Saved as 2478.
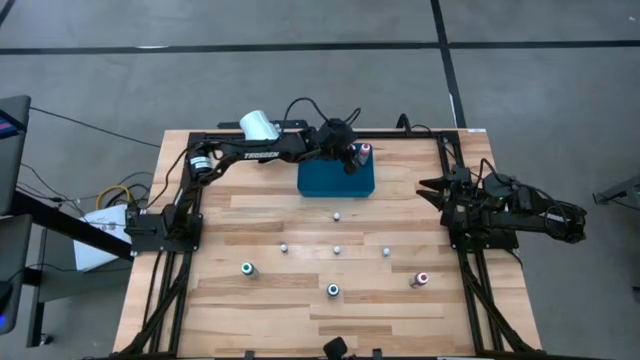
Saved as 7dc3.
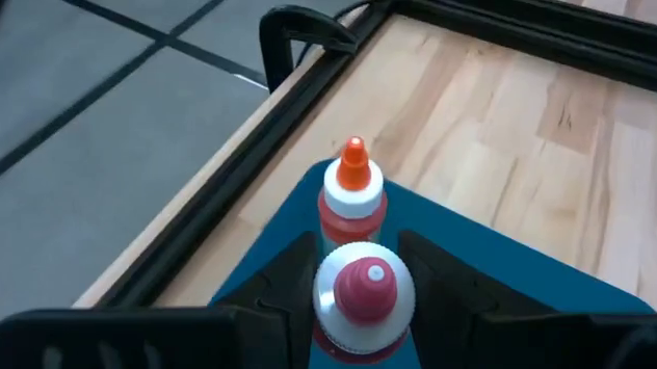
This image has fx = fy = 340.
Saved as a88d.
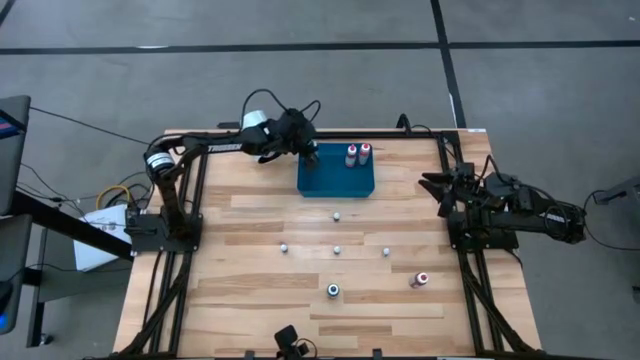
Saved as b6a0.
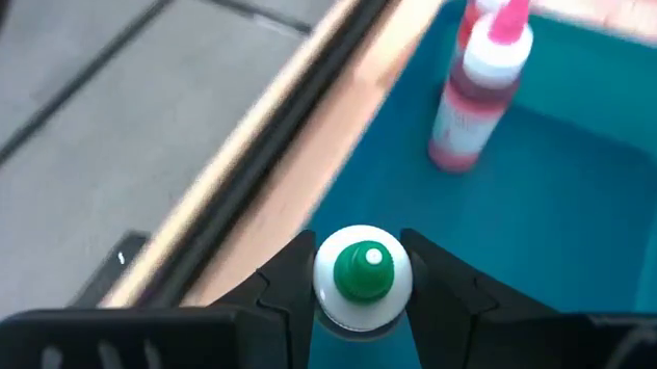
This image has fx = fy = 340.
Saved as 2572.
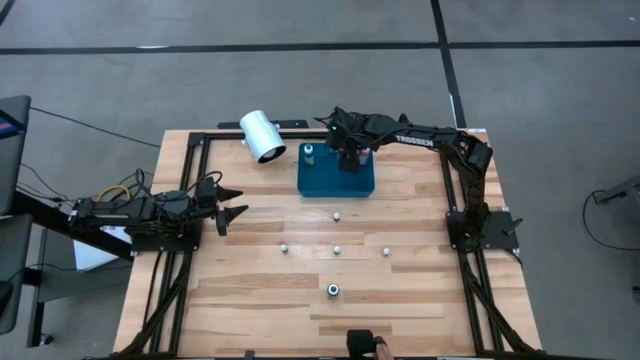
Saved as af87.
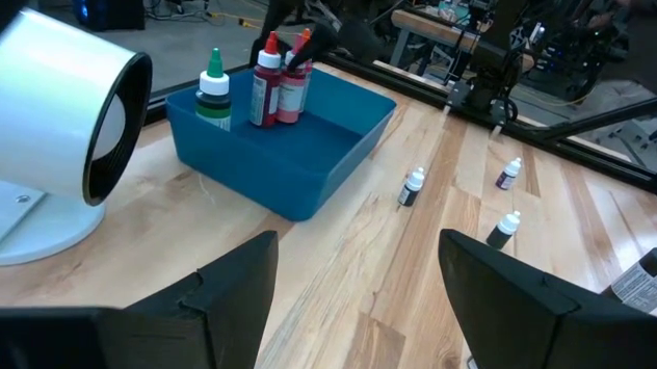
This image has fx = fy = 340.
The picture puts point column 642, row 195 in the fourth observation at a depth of 8.5 inches.
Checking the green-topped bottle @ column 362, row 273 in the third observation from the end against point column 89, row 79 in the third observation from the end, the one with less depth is the green-topped bottle @ column 362, row 273 in the third observation from the end.
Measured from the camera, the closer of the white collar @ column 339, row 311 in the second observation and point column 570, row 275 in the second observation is the white collar @ column 339, row 311 in the second observation.
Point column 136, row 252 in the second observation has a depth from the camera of 9.1 inches.
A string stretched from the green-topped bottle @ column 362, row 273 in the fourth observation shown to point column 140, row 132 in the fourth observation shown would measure 55.5 inches.
